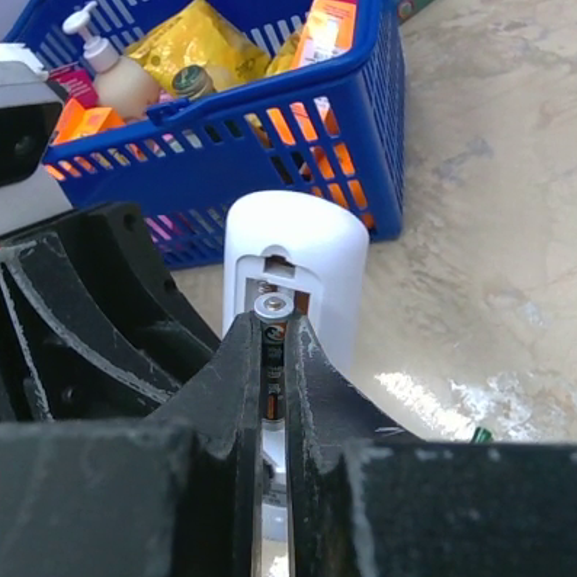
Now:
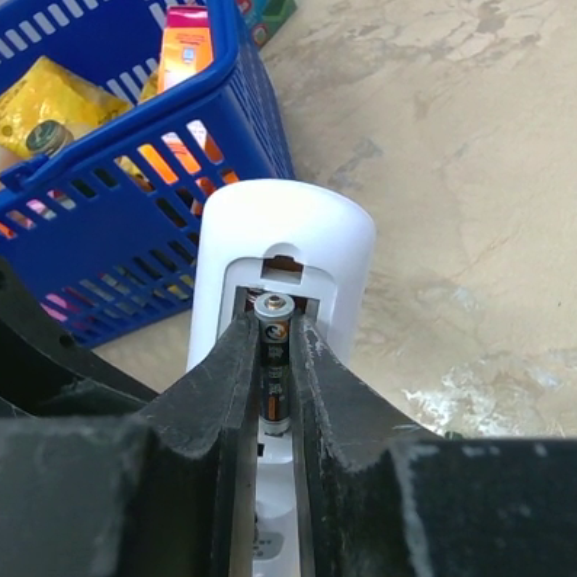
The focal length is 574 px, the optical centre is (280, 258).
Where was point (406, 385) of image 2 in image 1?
[453, 376]
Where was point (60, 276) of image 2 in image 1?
[174, 202]
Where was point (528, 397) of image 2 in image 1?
[563, 418]
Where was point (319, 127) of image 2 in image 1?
[439, 114]
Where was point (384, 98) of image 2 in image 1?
[510, 100]
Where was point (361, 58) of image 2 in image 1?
[498, 55]
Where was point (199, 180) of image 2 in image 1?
[313, 148]
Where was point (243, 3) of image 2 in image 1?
out of view
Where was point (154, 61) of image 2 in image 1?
[299, 20]
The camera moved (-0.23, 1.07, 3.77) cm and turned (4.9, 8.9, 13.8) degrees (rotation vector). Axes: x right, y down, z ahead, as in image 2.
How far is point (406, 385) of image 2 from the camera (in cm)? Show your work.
Same point in image 1: (453, 376)
Lens distortion: small
Without the rotation = (453, 376) rotated by (-4.9, -8.9, -13.8) degrees = (391, 389)
Shift in x = 391 − 406 = -15 px
Pixels from centre = 391 − 280 = 111 px
Depth = (focal length × move right − pixels from centre × move ahead) / shift = (574 × (-0.23) − 111 × 3.77) / (-15) = (-132.02 − 418.47) / (-15) = -550.49 / (-15) = 36.7 cm
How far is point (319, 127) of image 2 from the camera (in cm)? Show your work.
Same point in image 1: (439, 114)
Lens distortion: small
Without the rotation = (439, 114) rotated by (-4.9, -8.9, -13.8) degrees = (314, 146)
Shift in y = 146 − 127 = 19 px
Pixels from centre = 146 − 258 = -112 px
Depth = (focal length × move down − pixels from centre × move ahead) / shift = (574 × 1.07 − (-112) × 3.77) / 19 = (614.18 − (-422.24)) / 19 = 1036.42 / 19 = 54.5 cm
